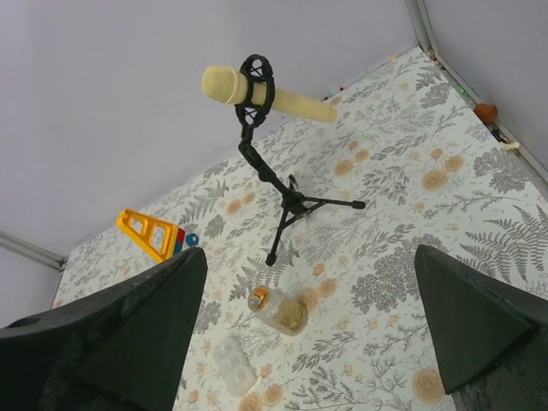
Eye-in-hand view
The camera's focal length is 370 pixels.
Between the point at (x=355, y=220) and the point at (x=296, y=61), the one lying at greater depth is the point at (x=296, y=61).
The point at (x=378, y=334) is at a depth of 487 mm.
Of the point at (x=433, y=366) and the point at (x=32, y=282), the shallower in depth is the point at (x=433, y=366).
The camera is separated from the point at (x=307, y=99) by 584 mm.
